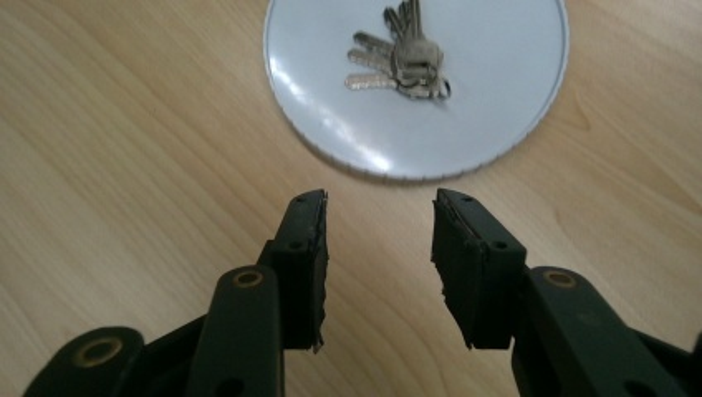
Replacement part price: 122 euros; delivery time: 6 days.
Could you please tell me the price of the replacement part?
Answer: The replacement part costs 122 euros.
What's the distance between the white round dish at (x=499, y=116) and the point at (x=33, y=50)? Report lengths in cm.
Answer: 28.9 cm
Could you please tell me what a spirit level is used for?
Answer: A spirit level is used to check whether a surface is perfectly horizontal or vertical.
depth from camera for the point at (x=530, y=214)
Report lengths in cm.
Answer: 19.3 cm
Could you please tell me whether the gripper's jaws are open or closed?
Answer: The gripper's jaws are open.
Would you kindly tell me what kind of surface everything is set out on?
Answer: It is a light brown surface with a wood grain.
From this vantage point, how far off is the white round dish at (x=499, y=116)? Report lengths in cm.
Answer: 19.1 cm
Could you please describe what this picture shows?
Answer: A bunch of metal keys rests on a round, pale disc on a wood-grain surface, with the two black jaws of a gripper in the foreground.
